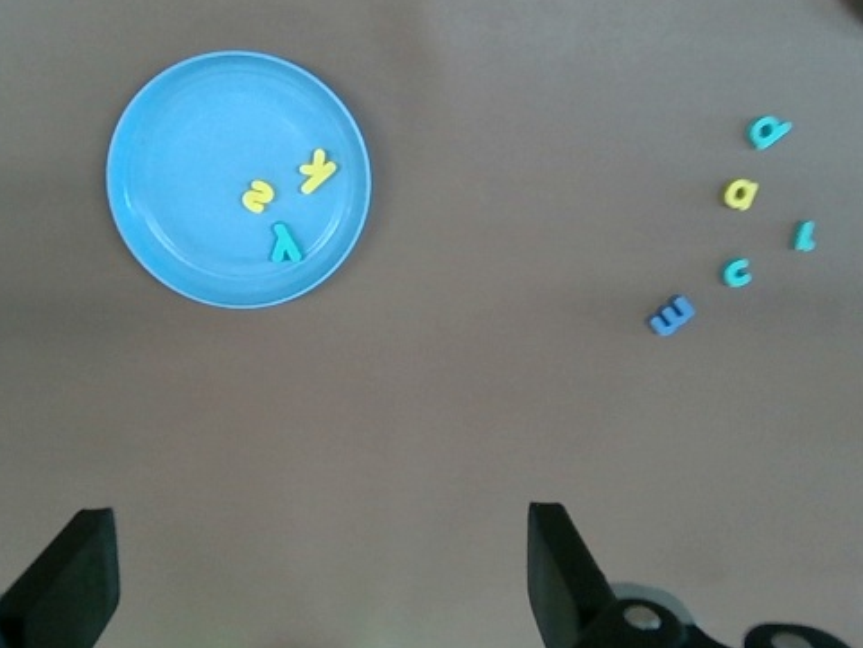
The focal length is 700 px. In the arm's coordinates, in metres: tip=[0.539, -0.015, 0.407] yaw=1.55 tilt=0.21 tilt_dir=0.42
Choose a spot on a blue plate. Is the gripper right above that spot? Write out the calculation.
Blue plate: pixel (230, 121)
Where the gripper would land: (310, 194)
Offset right in the picture ≈ -0.058 m
Offset up in the picture ≈ 0.059 m
Picture right, in the arm's axes = (cos(yaw), sin(yaw)) = (cos(1.55), sin(1.55)) = (0.021, 1.000)
Picture up, in the arm's axes = (-sin(yaw), cos(yaw)) = (-1.000, 0.021)
Move = offset right × picture right + offset up × picture up = -0.058 × (0.021, 1.000) + 0.059 × (-1.000, 0.021) = (-0.060, -0.057) m
Target = tip + move = (0.539, -0.015) + (-0.060, -0.057) = (0.479, -0.072) m
Distance to move = √((-0.060)² + (-0.057)²) = 0.083 m
Lined up (within 0.02 m)? 0.083 ≥ 0.02, so no
